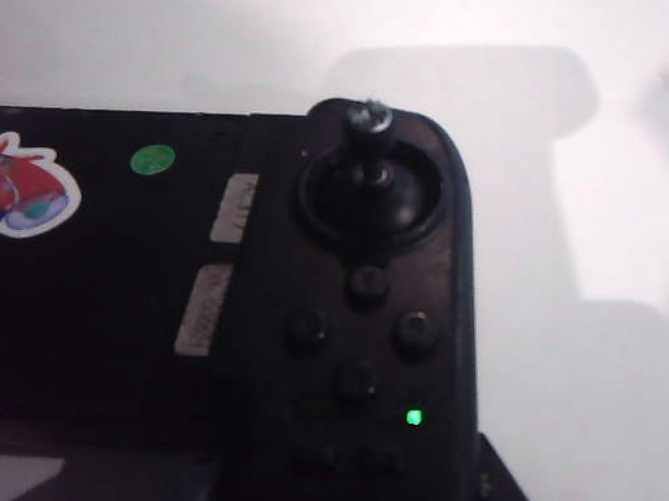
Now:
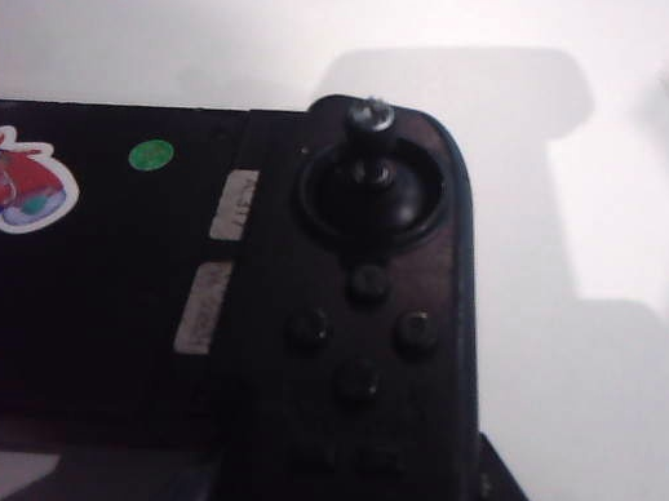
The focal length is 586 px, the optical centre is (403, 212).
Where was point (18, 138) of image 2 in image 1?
[21, 144]
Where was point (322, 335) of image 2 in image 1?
[321, 335]
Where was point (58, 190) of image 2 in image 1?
[61, 195]
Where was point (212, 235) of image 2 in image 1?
[212, 238]
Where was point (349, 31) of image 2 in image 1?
[350, 32]
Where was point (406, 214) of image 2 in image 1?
[405, 216]
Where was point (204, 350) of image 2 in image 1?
[204, 352]
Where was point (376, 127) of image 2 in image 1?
[374, 129]
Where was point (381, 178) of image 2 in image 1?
[380, 180]
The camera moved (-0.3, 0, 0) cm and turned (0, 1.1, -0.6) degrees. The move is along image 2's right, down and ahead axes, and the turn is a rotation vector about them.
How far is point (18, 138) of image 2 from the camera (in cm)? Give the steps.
Same point in image 1: (21, 144)
Lens distortion: small
With the camera's turn undone = (21, 144) rotated by (0, -1.1, 0.6) degrees = (6, 139)
Parallax in x = 6 − 18 = -12 px
Pixels from centre = 6 − 403 = -397 px
Depth = (focal length × move right − pixels from centre × move ahead) ÷ parallax = (586 × (-0.3) − (-397) × 0) ÷ (-12) = (-175.8 − 0) ÷ (-12) = -175.8 ÷ (-12) = 14.7 cm
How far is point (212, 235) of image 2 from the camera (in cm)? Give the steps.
Same point in image 1: (212, 238)
Lens distortion: small
With the camera's turn undone = (212, 238) rotated by (0, -1.1, 0.6) degrees = (199, 236)
Parallax in x = 199 − 212 = -13 px
Pixels from centre = 199 − 403 = -204 px
Depth = (focal length × move right − pixels from centre × move ahead) ÷ parallax = (586 × (-0.3) − (-204) × 0) ÷ (-13) = (-175.8 − 0) ÷ (-13) = -175.8 ÷ (-13) = 13.5 cm
